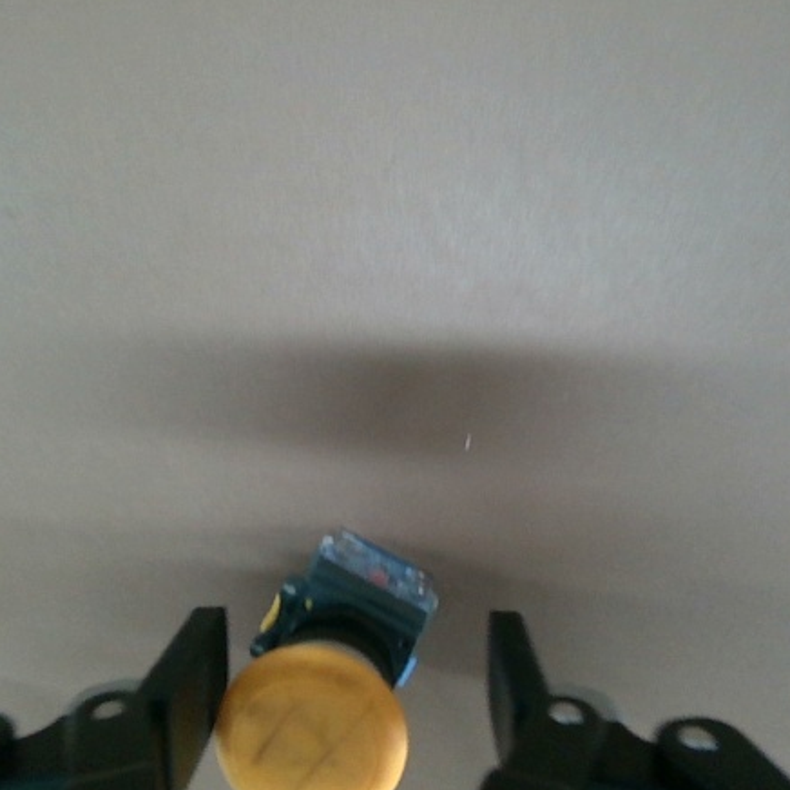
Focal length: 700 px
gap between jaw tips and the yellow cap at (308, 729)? 1.3 inches
